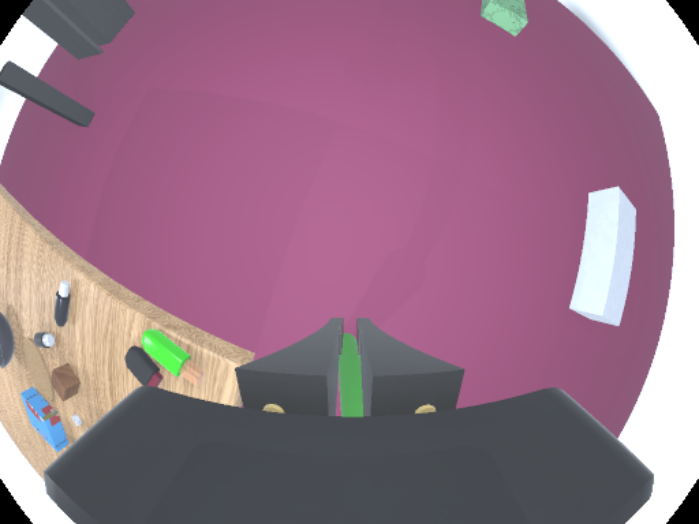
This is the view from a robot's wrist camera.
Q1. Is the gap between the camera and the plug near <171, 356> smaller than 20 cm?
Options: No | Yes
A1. Yes

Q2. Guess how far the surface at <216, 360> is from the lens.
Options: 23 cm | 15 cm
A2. 15 cm

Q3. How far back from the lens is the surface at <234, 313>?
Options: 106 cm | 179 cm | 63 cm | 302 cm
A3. 106 cm

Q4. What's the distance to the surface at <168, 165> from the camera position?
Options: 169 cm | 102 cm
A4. 102 cm

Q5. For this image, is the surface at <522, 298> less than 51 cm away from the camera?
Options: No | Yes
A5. No

